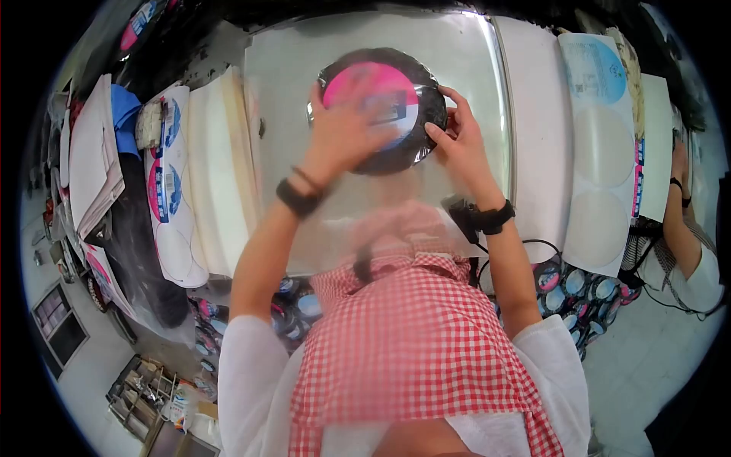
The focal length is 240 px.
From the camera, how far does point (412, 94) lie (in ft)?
0.926

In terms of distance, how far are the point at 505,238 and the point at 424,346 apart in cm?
19.8

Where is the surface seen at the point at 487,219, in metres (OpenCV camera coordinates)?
(0.156, -0.017, 0.306)

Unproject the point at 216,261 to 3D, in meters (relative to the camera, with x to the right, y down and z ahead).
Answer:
(-0.359, 0.065, 0.433)

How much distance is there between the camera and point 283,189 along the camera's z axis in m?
0.292

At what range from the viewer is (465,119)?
0.270m

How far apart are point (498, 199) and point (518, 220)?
13.9 centimetres

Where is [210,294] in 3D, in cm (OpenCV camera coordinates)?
(-54.7, 20.5, 61.2)

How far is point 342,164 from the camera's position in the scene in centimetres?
29.3

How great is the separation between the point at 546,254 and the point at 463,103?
329 millimetres

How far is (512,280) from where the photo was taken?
0.288m

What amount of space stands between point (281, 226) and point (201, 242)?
1.021 ft

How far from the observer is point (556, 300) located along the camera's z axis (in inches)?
41.09

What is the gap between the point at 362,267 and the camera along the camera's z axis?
0.380m

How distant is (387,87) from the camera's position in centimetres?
27.6

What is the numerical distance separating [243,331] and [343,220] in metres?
0.362

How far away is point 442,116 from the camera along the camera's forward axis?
11.71 inches
